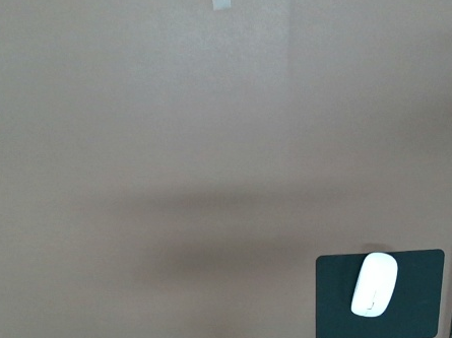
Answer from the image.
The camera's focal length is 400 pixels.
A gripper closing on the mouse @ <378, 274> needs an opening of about 6.0 centimetres.
